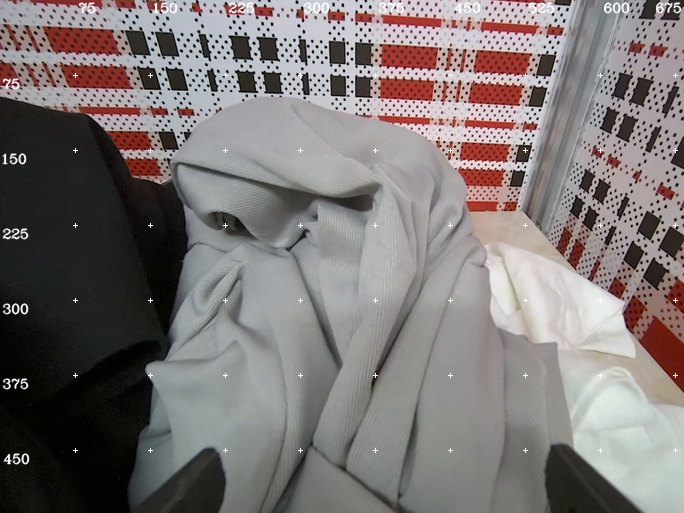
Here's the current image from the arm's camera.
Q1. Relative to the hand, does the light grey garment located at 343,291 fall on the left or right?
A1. Left.

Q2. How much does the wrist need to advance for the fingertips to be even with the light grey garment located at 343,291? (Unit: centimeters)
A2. 5.6 centimetres.

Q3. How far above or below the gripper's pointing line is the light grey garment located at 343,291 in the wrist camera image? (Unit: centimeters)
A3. 2.0 centimetres up.

